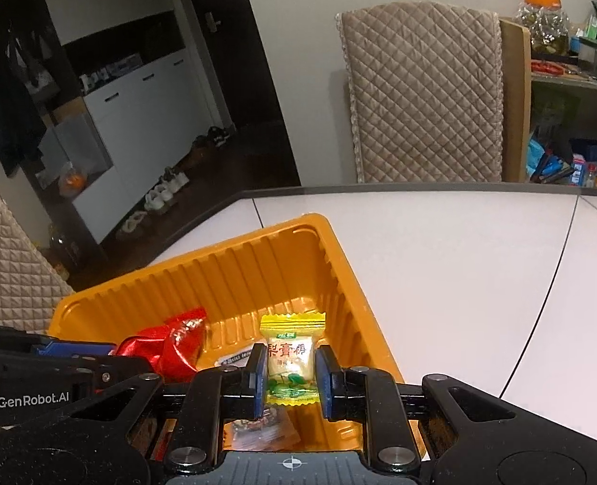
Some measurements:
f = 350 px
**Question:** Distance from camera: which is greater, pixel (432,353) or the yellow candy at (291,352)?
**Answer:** pixel (432,353)

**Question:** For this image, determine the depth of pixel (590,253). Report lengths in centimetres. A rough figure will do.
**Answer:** 27 centimetres

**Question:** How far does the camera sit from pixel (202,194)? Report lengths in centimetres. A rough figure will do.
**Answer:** 224 centimetres

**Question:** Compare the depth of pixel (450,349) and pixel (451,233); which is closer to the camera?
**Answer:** pixel (450,349)

